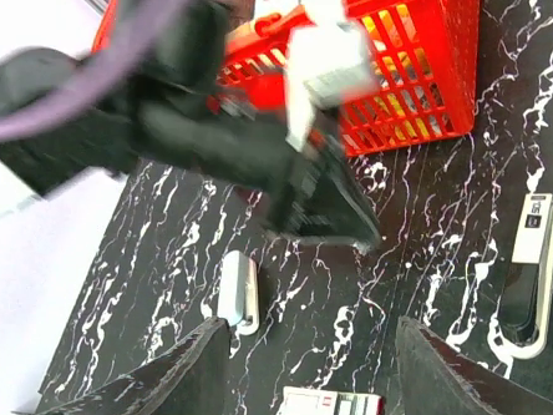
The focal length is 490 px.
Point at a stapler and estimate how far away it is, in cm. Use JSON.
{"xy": [523, 310], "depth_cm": 39.5}
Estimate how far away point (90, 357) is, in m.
0.76
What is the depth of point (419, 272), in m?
0.53
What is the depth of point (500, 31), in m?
0.60
